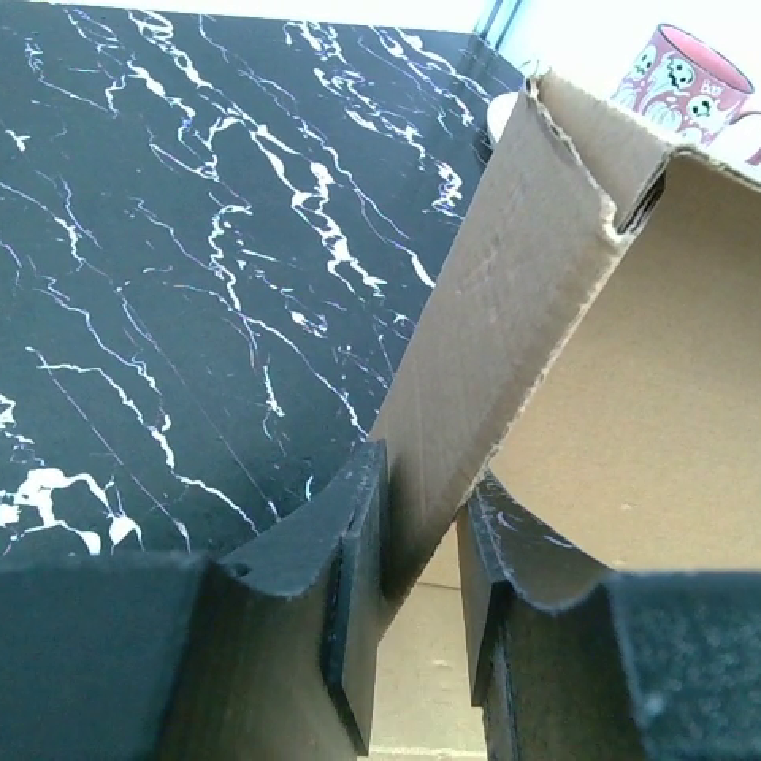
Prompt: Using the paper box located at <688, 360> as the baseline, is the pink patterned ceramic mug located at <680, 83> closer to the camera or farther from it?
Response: farther

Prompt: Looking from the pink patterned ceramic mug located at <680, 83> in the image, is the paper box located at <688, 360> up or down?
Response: down

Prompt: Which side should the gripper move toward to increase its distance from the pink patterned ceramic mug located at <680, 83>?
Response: left

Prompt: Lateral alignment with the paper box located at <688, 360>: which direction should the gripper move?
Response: right

